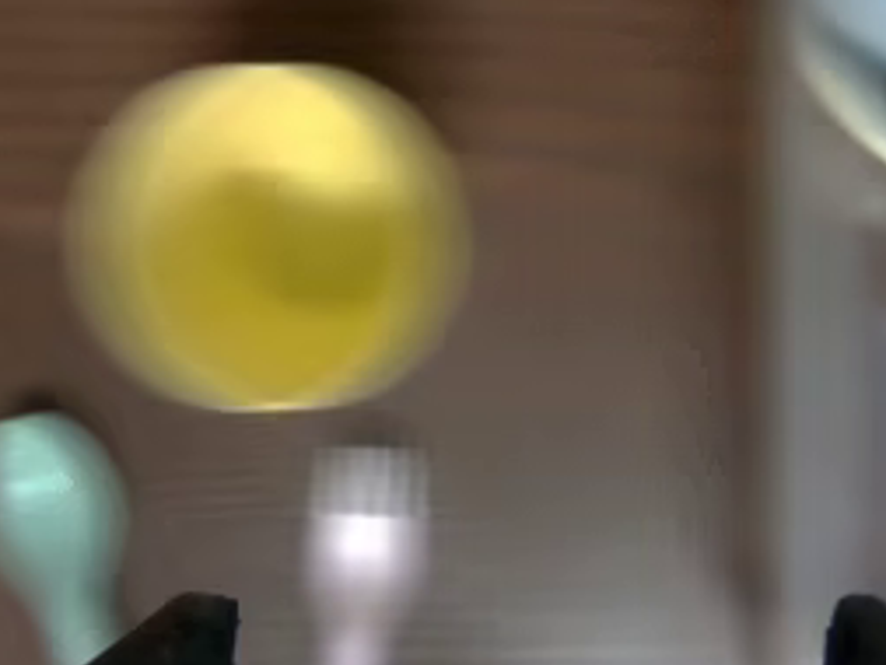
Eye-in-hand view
Q: What would you say the width of the yellow cup is? I need it in cm.
A: That'd be about 7.8 cm.
Q: How long is the yellow cup at its longest point? I need it in cm.
A: Probably 11.8 cm.
Q: depth check: the yellow cup vs the fork, which is farther
A: the fork
